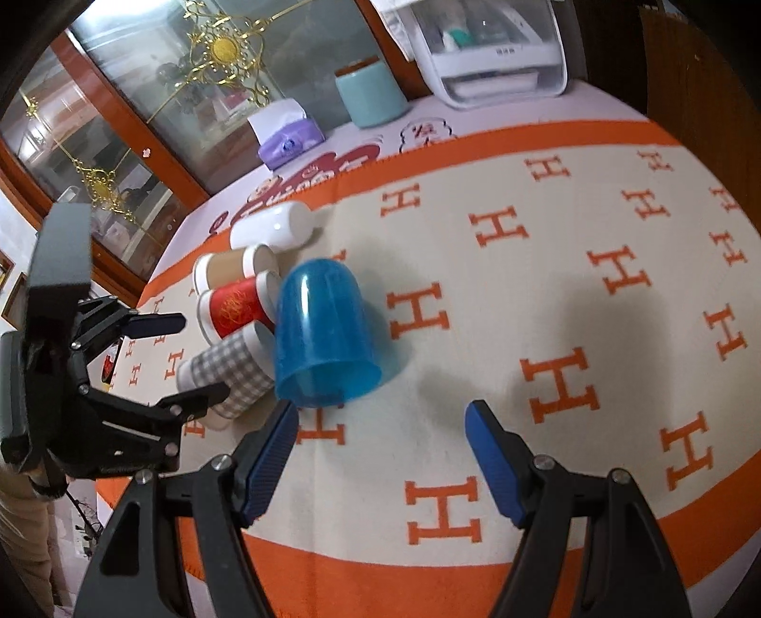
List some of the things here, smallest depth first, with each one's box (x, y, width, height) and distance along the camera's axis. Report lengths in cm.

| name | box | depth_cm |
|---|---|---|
| blue plastic cup | [275, 259, 106, 148] | 16.4 |
| gray checkered paper cup | [176, 321, 99, 110] | 20.3 |
| red paper cup | [197, 270, 84, 75] | 23.4 |
| red paper cup | [193, 244, 86, 51] | 27.4 |
| white cup | [230, 201, 85, 51] | 28.8 |
| purple tissue pack | [258, 118, 67, 53] | 48.7 |

